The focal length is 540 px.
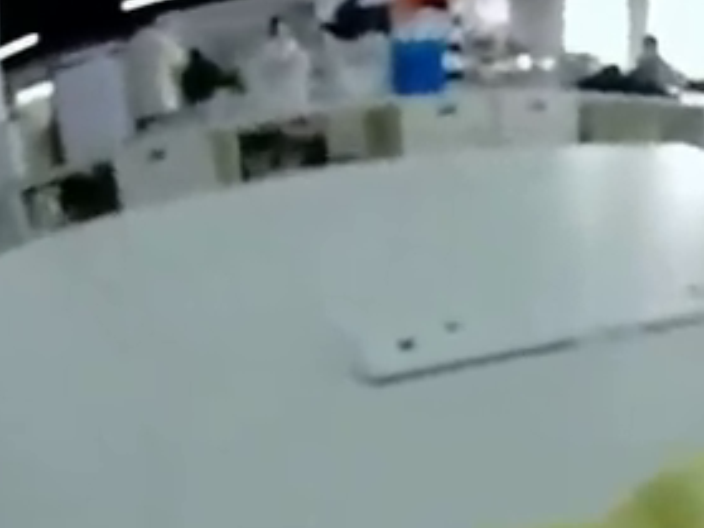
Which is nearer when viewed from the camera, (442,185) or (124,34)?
(442,185)

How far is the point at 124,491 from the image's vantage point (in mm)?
235

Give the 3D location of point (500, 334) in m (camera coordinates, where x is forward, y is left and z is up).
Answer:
(0.320, -0.092, -0.043)

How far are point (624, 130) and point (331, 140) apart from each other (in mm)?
2590

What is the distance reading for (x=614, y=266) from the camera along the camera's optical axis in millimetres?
401

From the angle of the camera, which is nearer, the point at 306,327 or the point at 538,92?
the point at 306,327

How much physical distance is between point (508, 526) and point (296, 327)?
0.707 feet

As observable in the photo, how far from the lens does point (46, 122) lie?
2.007 metres

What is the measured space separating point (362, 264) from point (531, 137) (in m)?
2.009

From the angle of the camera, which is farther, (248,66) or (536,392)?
(248,66)

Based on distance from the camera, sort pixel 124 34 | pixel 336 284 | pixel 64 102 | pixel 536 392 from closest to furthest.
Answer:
1. pixel 536 392
2. pixel 336 284
3. pixel 64 102
4. pixel 124 34

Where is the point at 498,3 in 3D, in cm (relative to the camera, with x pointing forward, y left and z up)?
(579.6, -155.0, 321.6)

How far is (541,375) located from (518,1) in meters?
6.648

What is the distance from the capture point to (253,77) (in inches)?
79.58

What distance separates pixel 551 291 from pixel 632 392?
0.127 metres

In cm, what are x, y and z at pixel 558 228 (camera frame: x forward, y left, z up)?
(49.3, -19.7, 3.9)

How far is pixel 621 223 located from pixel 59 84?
2101 millimetres

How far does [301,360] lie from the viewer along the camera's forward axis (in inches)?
12.82

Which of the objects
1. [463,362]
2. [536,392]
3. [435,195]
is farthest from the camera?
[435,195]

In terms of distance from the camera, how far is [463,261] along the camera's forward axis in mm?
434

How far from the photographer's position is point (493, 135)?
7.204ft

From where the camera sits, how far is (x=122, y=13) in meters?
5.784

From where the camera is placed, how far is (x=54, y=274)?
602 millimetres
